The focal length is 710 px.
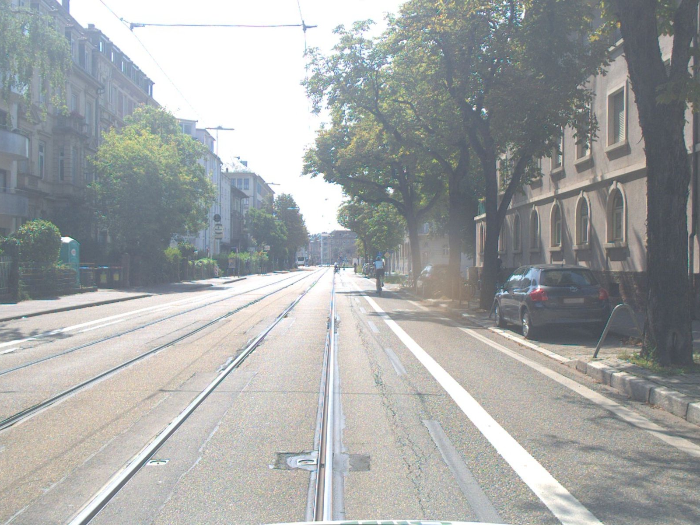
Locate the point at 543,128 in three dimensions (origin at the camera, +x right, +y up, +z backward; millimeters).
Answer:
(5802, 3831, -21102)

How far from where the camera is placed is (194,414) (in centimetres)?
731

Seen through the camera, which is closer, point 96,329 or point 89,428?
point 89,428

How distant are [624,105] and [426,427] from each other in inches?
722

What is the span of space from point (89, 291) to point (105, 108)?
24.7 m

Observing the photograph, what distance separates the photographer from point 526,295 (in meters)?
15.2

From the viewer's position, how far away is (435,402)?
788cm

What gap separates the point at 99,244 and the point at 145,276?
377 cm

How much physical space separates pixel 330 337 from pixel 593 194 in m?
13.6

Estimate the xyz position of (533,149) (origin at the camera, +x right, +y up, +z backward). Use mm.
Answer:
(5595, 3285, -21409)

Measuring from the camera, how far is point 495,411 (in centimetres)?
739

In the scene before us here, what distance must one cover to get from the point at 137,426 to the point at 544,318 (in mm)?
9959

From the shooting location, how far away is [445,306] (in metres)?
24.6

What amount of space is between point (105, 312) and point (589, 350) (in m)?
15.3

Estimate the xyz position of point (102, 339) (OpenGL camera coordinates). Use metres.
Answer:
(-4.97, -1.47, -14.26)

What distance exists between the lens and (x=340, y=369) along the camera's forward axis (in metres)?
10.3

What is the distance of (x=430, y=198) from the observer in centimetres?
4630

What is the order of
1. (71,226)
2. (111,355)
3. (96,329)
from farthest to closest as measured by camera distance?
(71,226), (96,329), (111,355)

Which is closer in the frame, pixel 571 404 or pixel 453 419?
pixel 453 419

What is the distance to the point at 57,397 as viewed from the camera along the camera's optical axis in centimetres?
805

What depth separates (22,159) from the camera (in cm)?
3616

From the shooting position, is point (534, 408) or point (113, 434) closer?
point (113, 434)

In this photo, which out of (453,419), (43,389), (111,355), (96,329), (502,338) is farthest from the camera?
(96,329)
